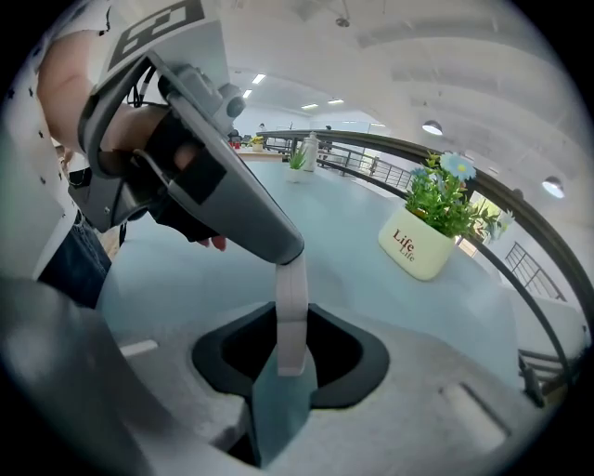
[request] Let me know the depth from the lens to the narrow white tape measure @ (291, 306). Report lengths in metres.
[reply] around 0.092 metres
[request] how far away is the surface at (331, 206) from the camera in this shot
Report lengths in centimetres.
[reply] around 33.9 centimetres
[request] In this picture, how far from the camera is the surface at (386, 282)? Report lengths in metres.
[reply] around 0.164 metres
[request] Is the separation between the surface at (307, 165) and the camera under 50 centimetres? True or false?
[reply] false
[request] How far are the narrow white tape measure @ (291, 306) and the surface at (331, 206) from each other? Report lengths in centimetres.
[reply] around 29.0 centimetres
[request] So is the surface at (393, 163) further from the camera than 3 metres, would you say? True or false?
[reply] true
